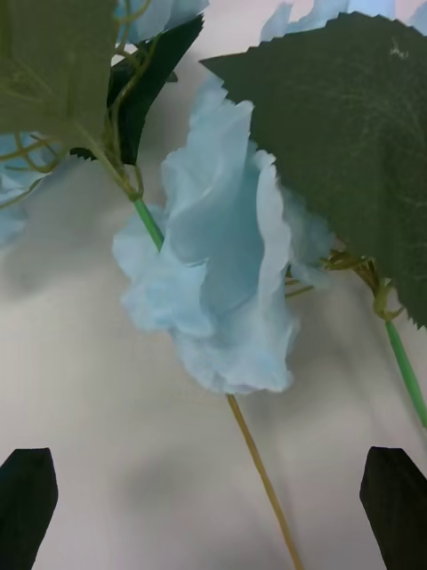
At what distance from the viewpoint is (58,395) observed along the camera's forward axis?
158mm

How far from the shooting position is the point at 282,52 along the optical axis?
92 millimetres

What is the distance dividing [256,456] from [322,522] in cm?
3.7

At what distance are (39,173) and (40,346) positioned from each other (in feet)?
0.297

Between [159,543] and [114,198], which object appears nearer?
[159,543]

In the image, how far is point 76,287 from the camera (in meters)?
0.169

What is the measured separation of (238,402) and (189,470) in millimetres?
36

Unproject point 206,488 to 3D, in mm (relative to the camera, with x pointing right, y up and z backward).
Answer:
(-2, -87, -148)

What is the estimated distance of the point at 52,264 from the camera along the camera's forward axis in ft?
0.564

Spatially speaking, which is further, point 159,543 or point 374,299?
point 374,299

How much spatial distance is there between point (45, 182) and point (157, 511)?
16.7 centimetres

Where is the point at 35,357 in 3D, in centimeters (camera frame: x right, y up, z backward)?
(-8.2, -3.4, -16.2)

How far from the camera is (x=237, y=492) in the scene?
14.8 cm

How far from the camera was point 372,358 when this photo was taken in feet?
0.525

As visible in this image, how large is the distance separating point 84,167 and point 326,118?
138 mm

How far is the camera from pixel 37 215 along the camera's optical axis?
17.8 centimetres

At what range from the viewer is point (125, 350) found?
16.2 cm

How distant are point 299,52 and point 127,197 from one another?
4.21 inches

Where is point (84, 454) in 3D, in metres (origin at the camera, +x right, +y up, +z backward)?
(-0.056, -0.074, -0.152)

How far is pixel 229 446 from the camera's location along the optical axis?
152 mm
